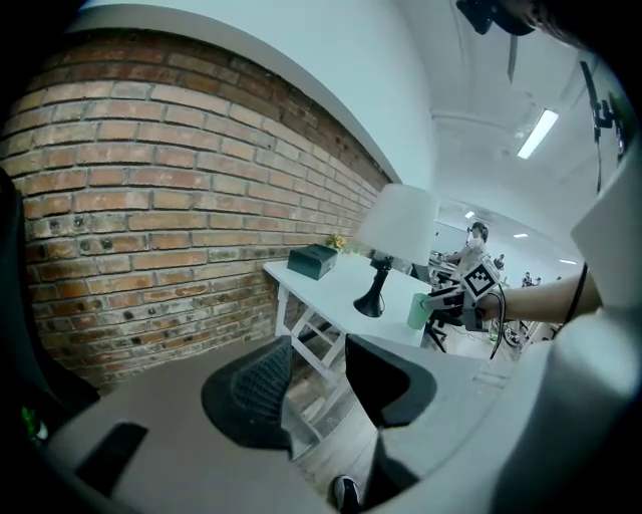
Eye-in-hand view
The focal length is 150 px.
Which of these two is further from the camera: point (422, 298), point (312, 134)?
Point (312, 134)
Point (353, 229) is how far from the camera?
107.5 centimeters
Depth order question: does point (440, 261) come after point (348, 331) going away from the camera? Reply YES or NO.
YES
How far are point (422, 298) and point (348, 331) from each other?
22.6 centimeters
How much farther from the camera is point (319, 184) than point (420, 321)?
31.3 centimeters
